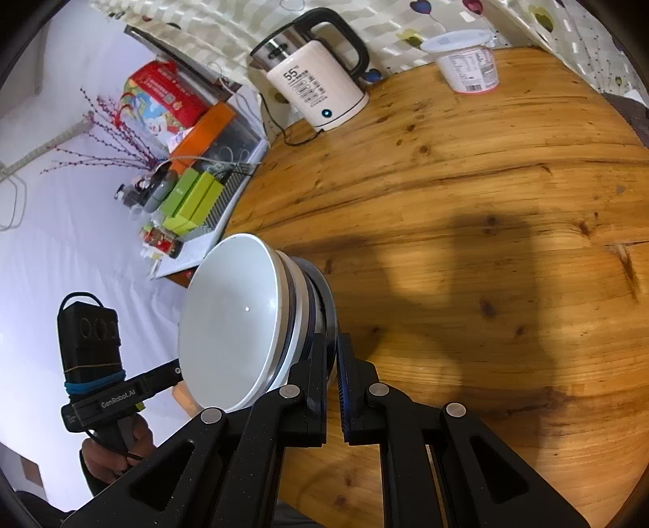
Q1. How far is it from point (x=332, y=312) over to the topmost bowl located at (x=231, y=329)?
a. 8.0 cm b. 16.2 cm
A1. a

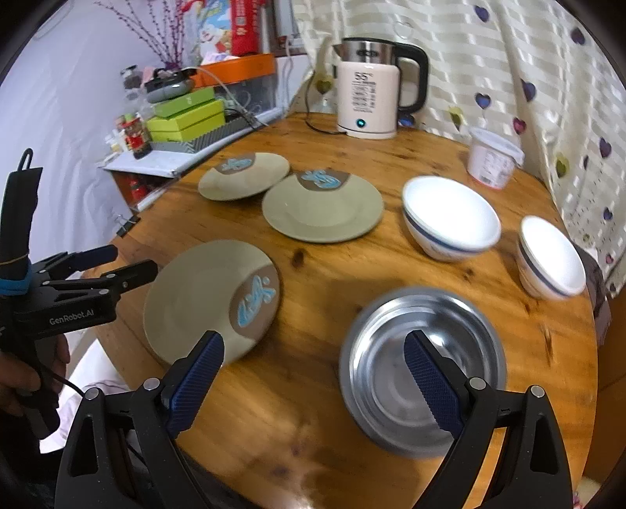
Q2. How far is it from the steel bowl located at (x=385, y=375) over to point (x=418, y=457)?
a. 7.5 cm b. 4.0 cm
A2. a

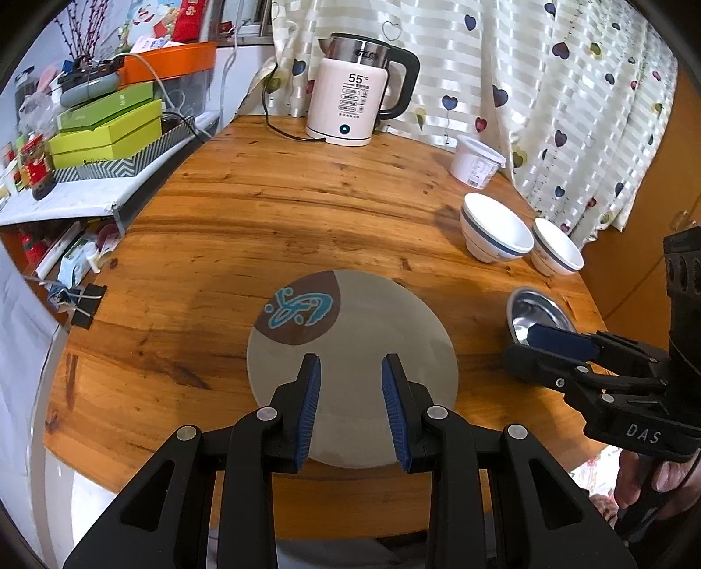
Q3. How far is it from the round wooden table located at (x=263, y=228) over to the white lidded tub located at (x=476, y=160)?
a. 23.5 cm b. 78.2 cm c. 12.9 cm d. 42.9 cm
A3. d

